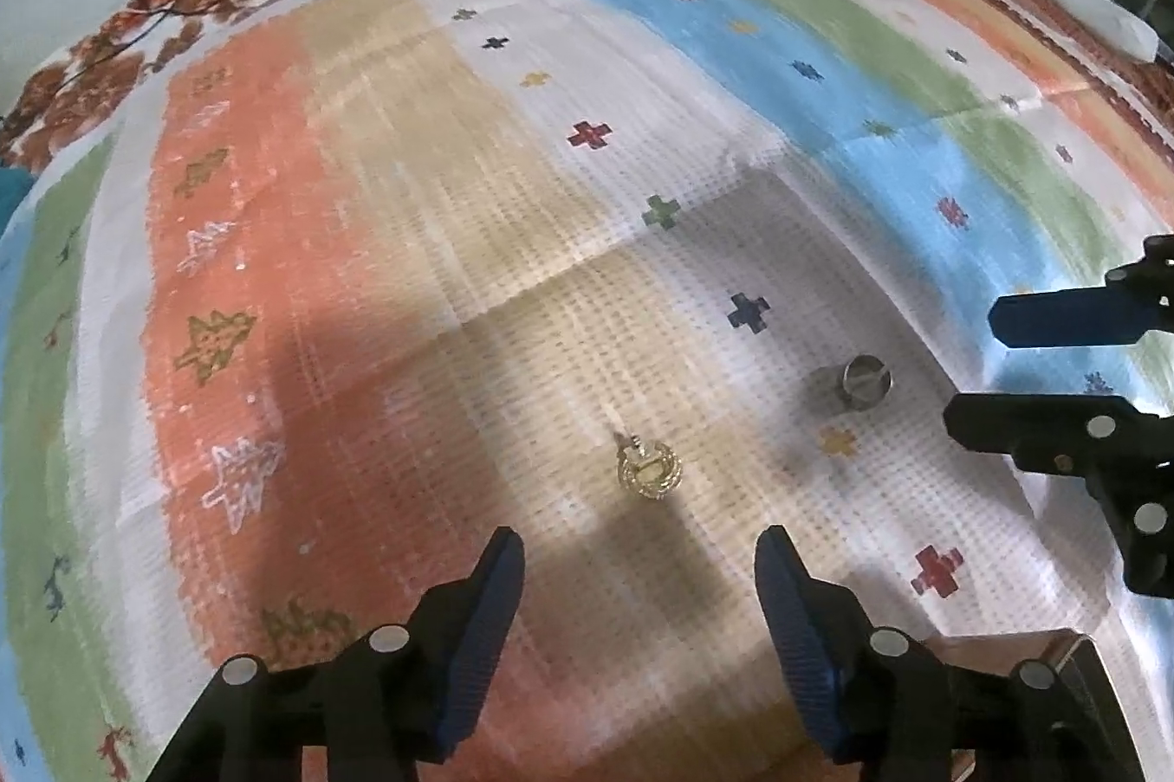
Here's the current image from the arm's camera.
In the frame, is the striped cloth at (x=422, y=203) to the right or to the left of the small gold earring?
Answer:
Left.
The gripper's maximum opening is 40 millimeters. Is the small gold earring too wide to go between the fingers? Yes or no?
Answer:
No.
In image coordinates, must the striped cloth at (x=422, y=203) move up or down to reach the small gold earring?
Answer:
Down.
